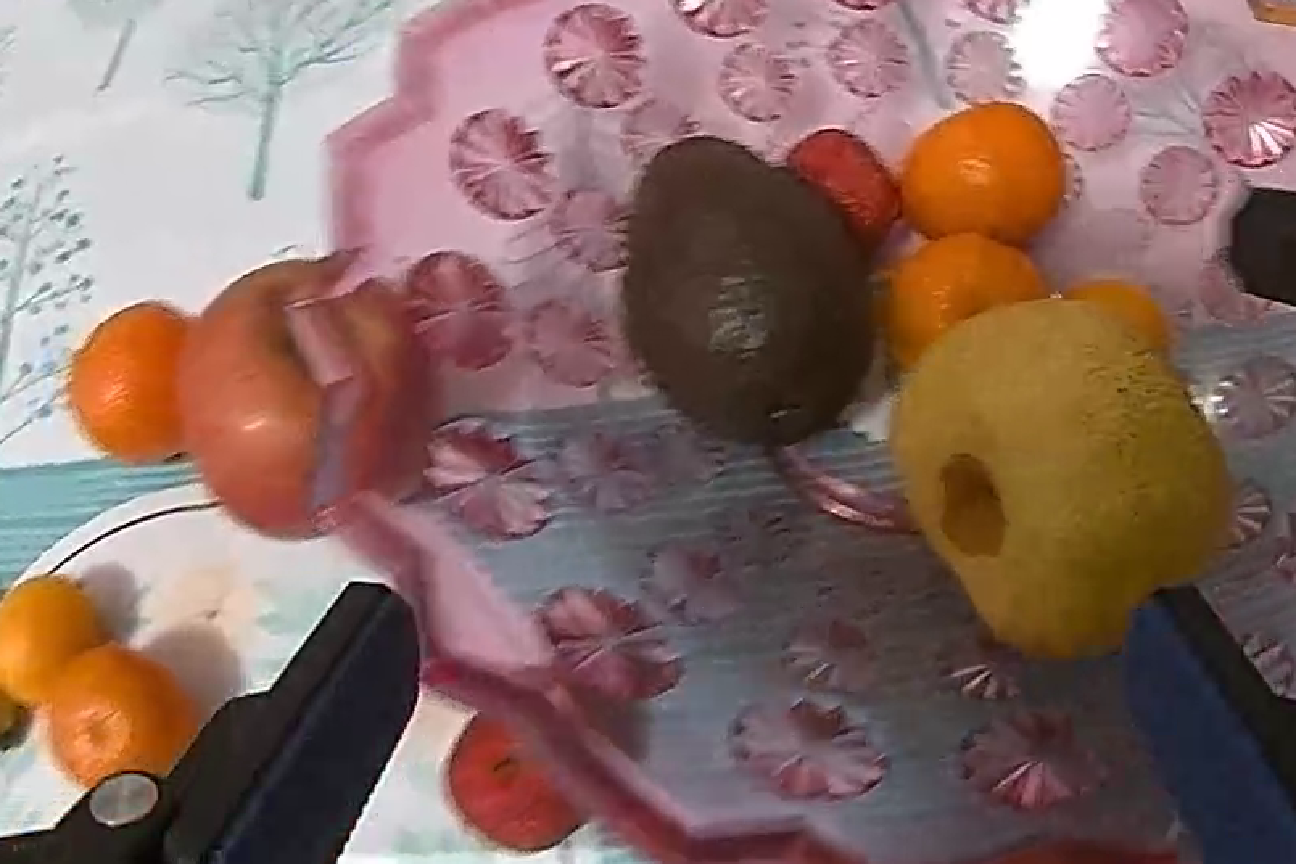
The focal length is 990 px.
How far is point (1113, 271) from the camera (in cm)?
26.5
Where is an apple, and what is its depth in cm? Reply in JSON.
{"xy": [268, 394], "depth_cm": 19.7}
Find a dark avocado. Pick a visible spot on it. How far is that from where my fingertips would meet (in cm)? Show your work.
Where the fingertips would meet: at (756, 591), depth ≈ 13.1 cm
Dark avocado: at (751, 290), depth ≈ 21.0 cm
Forward = object depth - fingertip depth = 21.0 - 13.1 = 7.9 cm
Right of the fingertips ≈ -0.1 cm
Down from the fingertips ≈ -4.4 cm
Distance = sqrt(forward^2 + right^2 + down^2) = sqrt(7.9^2 + (-0.1)^2 + (-4.4)^2) = 9.0 cm
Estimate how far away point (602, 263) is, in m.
0.250
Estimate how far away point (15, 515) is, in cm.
23.5
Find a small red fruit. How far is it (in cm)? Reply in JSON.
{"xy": [509, 781], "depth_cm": 18.3}
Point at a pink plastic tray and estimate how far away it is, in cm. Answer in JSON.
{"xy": [1089, 32], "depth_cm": 27.2}
